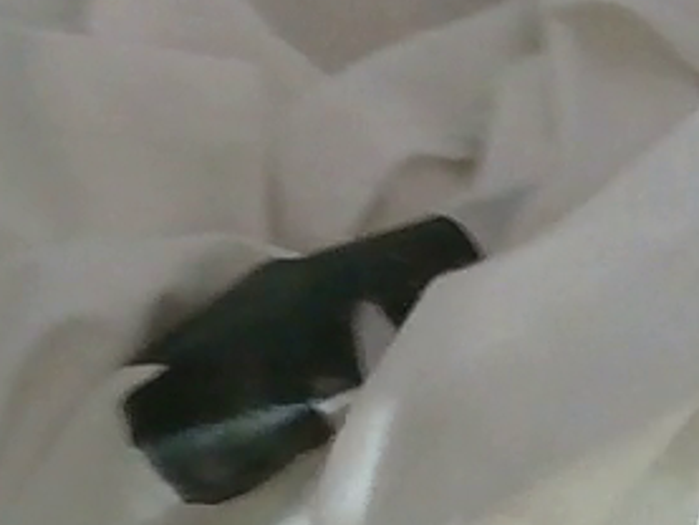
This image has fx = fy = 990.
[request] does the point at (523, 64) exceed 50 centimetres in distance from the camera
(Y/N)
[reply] N
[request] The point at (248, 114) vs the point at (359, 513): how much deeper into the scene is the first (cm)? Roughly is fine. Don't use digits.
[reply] Twelve centimetres
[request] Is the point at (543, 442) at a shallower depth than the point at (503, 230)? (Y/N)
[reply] Y
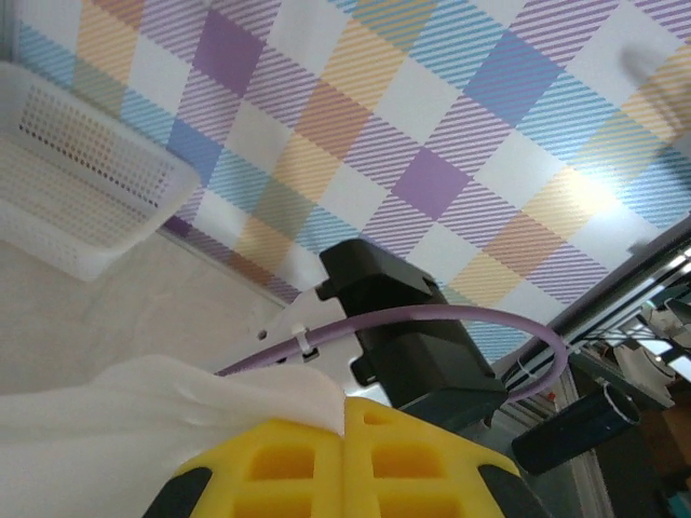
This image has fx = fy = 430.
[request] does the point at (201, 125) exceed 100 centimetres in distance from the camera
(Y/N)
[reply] N
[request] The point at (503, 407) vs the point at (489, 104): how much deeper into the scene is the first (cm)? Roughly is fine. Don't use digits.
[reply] Twenty-seven centimetres
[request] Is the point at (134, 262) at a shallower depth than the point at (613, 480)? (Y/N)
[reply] Y
